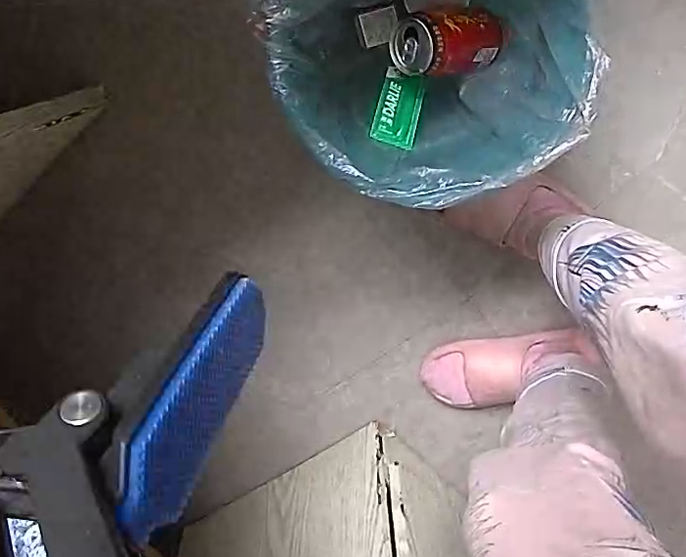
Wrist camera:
Do you think point x=27, y=366 or the green carton @ x=400, y=108 is closer to the camera?
=> the green carton @ x=400, y=108
From where this photo was taken, how far away is the small grey box @ x=374, y=25?
=> about 54.8 cm
What distance separates the green carton @ x=400, y=108 from the red can @ x=450, y=40?
=> about 8.2 cm
what is distance between the small grey box @ x=374, y=25 and point x=524, y=117
=> about 18.9 cm
